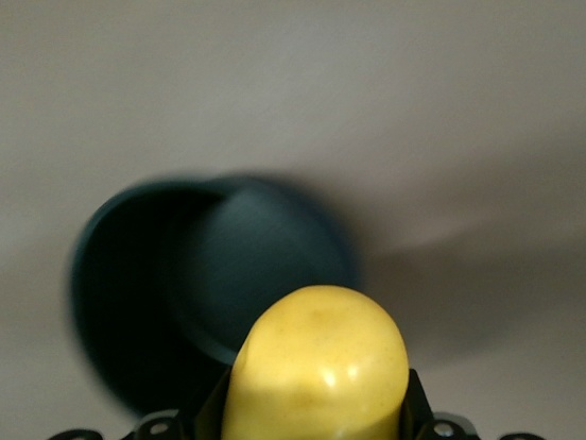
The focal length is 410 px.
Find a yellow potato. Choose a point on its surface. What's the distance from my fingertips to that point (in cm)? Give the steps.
Where the fingertips would meet: at (315, 388), depth ≈ 16.4 cm
Yellow potato: at (314, 403), depth ≈ 13.6 cm
Forward = object depth − fingertip depth = 13.6 − 16.4 = -2.8 cm
Right of the fingertips ≈ 0.2 cm
Down from the fingertips ≈ -0.5 cm
Distance = √(forward² + right² + down²) = √((-2.8)² + 0.2² + (-0.5)²) = 2.9 cm
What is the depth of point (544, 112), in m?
0.25
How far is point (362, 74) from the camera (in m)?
0.26
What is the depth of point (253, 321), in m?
0.30
